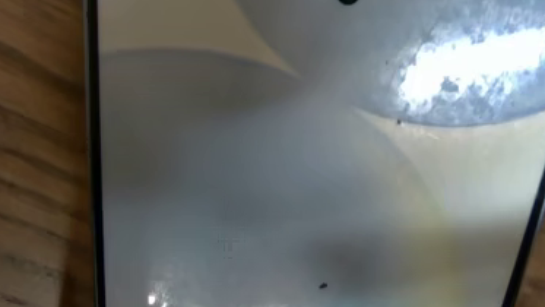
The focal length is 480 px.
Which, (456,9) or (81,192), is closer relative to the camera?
(456,9)

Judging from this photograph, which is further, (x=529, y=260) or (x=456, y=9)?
(x=529, y=260)

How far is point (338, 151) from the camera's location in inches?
2.97

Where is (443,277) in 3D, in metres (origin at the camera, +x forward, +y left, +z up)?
(0.080, -0.030, -0.022)

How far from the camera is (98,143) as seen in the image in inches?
3.07

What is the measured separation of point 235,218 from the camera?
8.0cm

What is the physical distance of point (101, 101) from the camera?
0.076m

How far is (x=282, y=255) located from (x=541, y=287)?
0.177ft

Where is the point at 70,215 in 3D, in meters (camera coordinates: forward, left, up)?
(0.090, 0.037, -0.012)

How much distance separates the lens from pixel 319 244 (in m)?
0.080

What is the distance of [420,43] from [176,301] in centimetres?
6.0

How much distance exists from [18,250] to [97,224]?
23mm

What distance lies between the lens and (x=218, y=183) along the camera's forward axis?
0.078 m

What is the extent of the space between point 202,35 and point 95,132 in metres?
0.023

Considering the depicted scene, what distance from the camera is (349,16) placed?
0.070 m

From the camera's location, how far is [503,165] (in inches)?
2.91

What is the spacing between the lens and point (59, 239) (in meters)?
0.092

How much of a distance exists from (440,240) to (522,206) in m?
0.014

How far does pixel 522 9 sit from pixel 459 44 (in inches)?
0.40

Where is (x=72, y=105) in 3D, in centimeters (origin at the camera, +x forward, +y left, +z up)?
(8.5, 3.4, 0.8)
